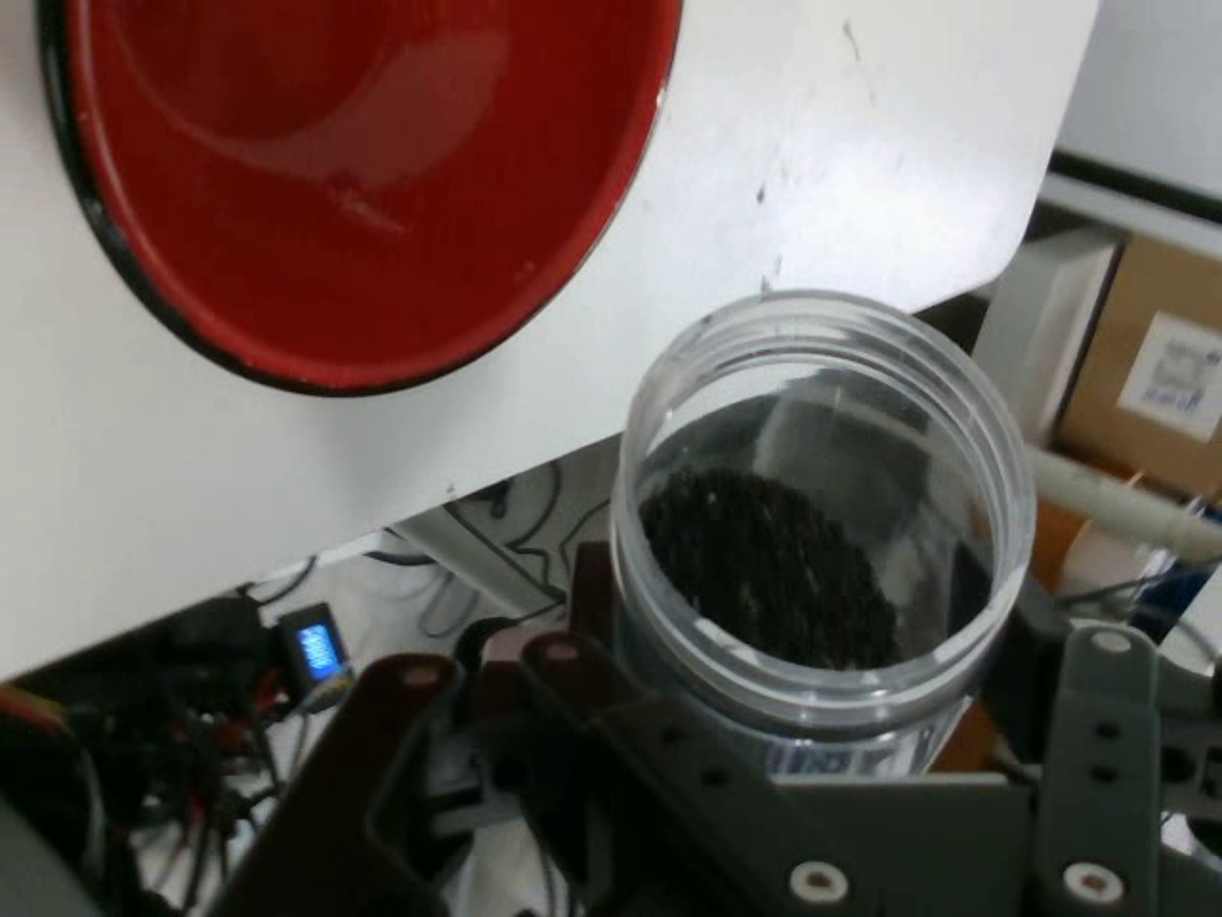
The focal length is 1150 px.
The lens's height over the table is 241 mm.
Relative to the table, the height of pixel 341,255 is 31 mm.
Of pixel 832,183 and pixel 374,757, pixel 832,183 is lower.
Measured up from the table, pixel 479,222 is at 39 mm.
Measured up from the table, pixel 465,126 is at 24 mm.
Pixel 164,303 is 61 mm above the table.
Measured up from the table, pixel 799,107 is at 0 mm.
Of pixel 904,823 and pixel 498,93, pixel 498,93 is lower.
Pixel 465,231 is 38 mm above the table.
